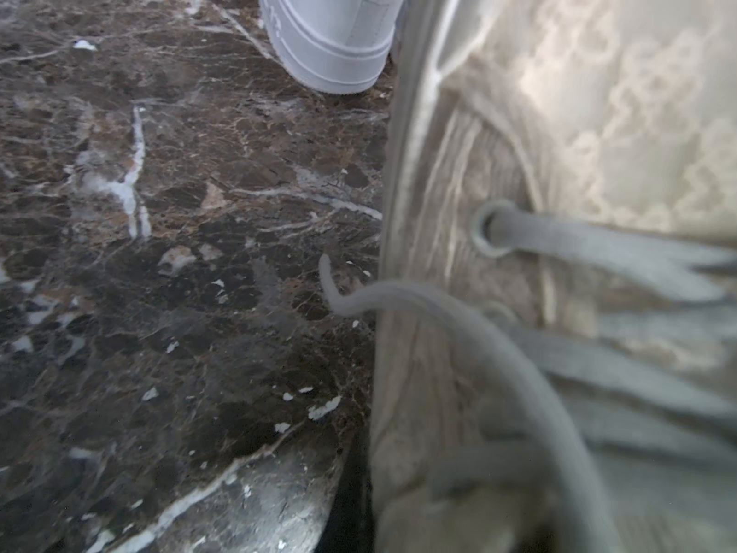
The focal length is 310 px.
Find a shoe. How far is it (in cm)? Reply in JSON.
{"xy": [331, 37], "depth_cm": 17.5}
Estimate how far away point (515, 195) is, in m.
0.061
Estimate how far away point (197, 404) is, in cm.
14.3
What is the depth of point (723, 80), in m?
0.050
